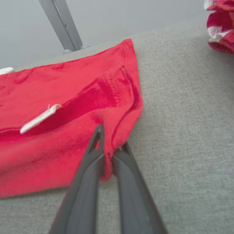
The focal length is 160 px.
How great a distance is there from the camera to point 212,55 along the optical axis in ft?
0.674

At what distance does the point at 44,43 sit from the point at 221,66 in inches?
22.76

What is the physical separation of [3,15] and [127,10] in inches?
16.08

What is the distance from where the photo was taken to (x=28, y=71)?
0.879ft

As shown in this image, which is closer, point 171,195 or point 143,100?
point 171,195

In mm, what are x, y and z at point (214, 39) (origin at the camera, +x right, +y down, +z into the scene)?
(111, -88, 190)

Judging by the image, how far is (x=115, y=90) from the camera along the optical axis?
6.30 inches

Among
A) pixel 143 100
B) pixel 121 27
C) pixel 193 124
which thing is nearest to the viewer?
pixel 193 124

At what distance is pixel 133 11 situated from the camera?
0.520 m

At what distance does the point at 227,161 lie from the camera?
131 millimetres

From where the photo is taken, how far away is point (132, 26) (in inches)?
21.87

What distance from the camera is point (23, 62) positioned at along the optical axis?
61.6 centimetres

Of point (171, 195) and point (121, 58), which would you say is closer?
point (171, 195)

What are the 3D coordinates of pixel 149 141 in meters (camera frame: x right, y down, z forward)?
(0.030, 0.023, 0.152)

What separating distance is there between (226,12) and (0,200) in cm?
30.6

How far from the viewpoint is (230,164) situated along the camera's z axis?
0.426ft

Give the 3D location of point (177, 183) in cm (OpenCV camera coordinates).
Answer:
(4.7, 5.2, 12.9)

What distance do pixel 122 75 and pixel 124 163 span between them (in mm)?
112

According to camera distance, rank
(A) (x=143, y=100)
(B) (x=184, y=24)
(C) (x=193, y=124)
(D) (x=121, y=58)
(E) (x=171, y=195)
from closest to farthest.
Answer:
(E) (x=171, y=195) → (C) (x=193, y=124) → (A) (x=143, y=100) → (D) (x=121, y=58) → (B) (x=184, y=24)

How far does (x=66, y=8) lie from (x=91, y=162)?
0.575 meters

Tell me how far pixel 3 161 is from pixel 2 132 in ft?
0.177

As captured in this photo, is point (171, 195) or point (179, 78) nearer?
point (171, 195)

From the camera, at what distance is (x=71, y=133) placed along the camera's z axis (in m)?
0.140
